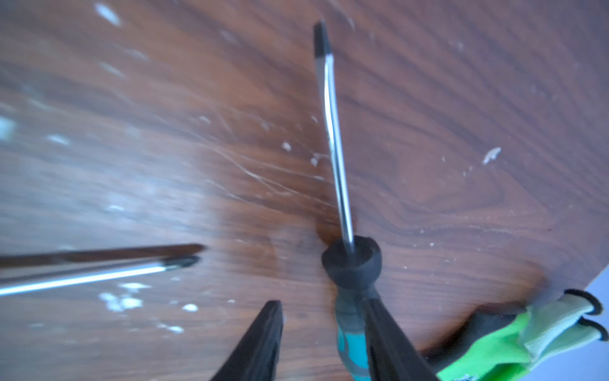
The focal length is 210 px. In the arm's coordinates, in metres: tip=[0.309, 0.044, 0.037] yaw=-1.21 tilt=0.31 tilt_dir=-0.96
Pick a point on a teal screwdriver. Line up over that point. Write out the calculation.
Teal screwdriver: pixel (350, 264)
Spot straight below the gripper: (303, 276)
Offset right in the picture ≈ 0.018 m
Offset up in the picture ≈ 0.018 m
Picture right, in the arm's axes = (cos(yaw), sin(yaw)) = (cos(-1.21), sin(-1.21)) = (0.353, -0.936)
Picture up, in the arm's axes = (-sin(yaw), cos(yaw)) = (0.936, 0.353)
Move = offset right * picture right + offset up * picture up = 0.018 * (0.353, -0.936) + 0.018 * (0.936, 0.353) = (0.023, -0.010) m
New position = tip + move = (0.309, 0.044) + (0.023, -0.010) = (0.332, 0.034) m
Distance to move = sqrt(0.023^2 + (-0.010)^2) = 0.025 m
Lined up before the move (within 0.02 m)? 0.025 >= 0.02, so no
